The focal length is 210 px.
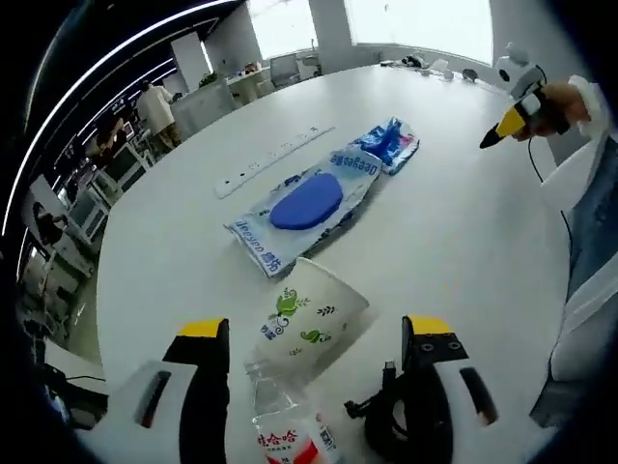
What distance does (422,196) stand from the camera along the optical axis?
252mm

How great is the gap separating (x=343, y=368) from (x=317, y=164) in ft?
0.937

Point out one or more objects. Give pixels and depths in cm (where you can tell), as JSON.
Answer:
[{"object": "long white power strip", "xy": [275, 155], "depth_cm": 38.9}, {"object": "smaller blue packet", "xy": [391, 143], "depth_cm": 32.4}, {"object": "coiled black cable", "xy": [386, 420]}]

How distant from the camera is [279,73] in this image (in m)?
2.239

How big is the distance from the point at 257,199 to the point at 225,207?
61 mm

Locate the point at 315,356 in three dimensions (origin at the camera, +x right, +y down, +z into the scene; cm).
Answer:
(0.0, 9.5, 13.4)

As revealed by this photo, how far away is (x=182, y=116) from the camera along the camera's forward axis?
1039mm

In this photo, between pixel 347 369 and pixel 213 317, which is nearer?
pixel 347 369

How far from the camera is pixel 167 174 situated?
502 millimetres

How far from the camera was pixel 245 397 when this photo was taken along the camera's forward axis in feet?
0.466

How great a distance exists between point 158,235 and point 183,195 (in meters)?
0.109

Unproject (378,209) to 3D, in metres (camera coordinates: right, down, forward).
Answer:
(0.080, -0.027, 0.253)

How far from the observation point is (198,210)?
0.333m

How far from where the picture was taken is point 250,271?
0.234 m

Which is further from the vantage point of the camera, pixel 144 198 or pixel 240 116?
pixel 240 116

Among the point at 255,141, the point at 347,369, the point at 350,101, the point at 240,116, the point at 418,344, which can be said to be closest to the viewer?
the point at 418,344

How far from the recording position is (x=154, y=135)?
5.486 ft

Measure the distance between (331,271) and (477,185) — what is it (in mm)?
271
